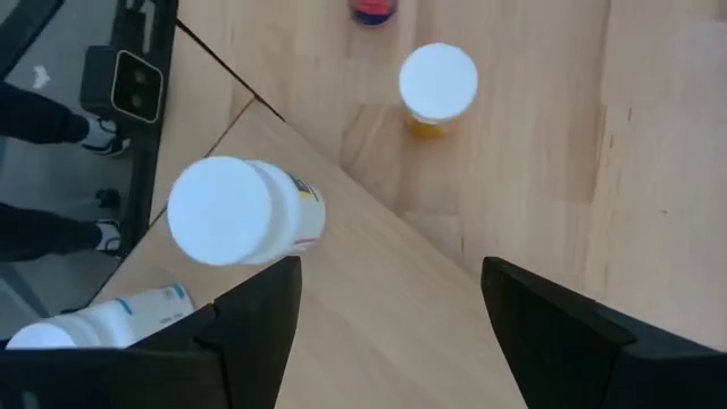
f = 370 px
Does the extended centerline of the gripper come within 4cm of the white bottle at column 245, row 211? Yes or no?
no
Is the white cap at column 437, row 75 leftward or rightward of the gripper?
I'm going with right.
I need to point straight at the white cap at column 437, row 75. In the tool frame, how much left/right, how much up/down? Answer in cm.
Shift 3.3cm right and 5.2cm up.
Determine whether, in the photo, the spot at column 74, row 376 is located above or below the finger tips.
In the photo, the spot at column 74, row 376 is below the finger tips.
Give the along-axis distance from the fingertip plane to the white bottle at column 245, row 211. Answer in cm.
Still 3.7cm.
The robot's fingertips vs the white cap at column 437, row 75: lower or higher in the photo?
The robot's fingertips are lower in the photo.
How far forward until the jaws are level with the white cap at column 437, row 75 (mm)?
Close to 128mm.
